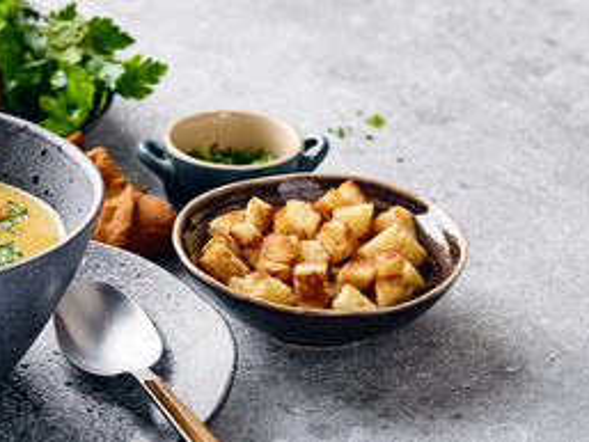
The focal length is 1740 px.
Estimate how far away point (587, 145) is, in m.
0.998
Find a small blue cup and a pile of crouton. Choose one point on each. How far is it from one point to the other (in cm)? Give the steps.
Small blue cup: pixel (228, 136), depth ~ 92.0 cm
Pile of crouton: pixel (317, 253), depth ~ 77.3 cm
Gap across the image ~ 6.8 cm
Depth gap = 92.0 - 77.3 = 14.7 cm
Straight-line distance = sqrt(gap across the image**2 + depth gap**2) = sqrt(6.8**2 + 14.7**2) = 16.2 cm
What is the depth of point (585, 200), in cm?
92.7
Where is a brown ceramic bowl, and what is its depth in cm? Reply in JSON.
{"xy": [322, 319], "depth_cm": 73.5}
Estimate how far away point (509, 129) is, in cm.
101.8
